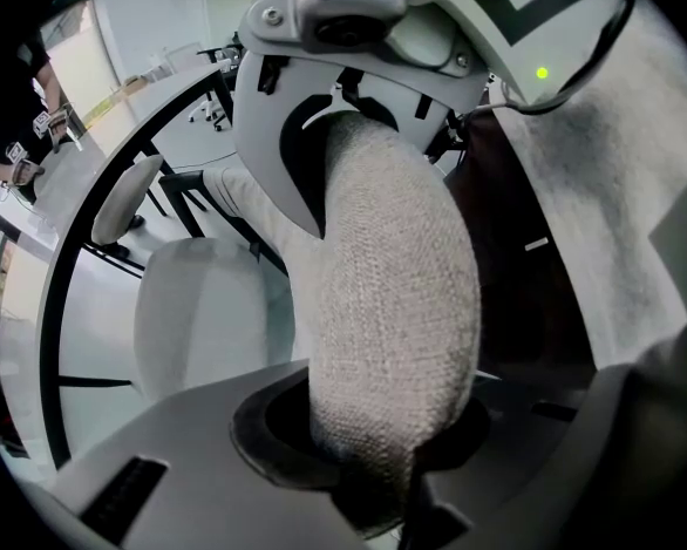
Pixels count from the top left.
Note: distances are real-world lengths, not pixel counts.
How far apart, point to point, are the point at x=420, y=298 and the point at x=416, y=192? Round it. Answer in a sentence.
Going straight from the point at x=420, y=298 to the point at x=416, y=192 covers 4 cm.

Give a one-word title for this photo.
Robotics

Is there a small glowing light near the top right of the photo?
Yes, there is.

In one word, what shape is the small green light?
Round

